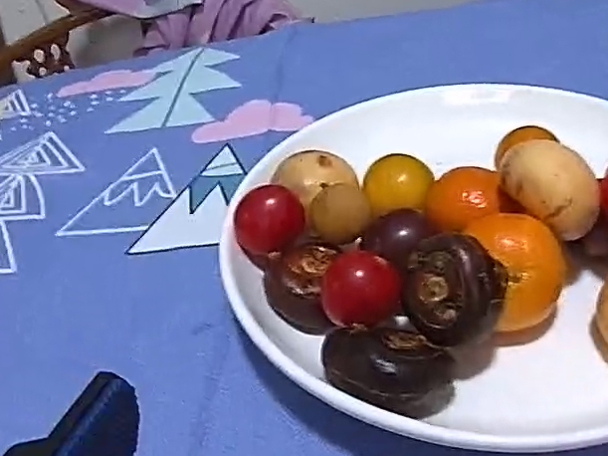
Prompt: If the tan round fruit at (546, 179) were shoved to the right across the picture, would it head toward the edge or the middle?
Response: the edge

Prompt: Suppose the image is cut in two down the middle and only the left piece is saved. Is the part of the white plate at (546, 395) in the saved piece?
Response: no

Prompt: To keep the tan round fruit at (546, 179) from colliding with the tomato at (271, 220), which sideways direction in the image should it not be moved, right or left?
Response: left

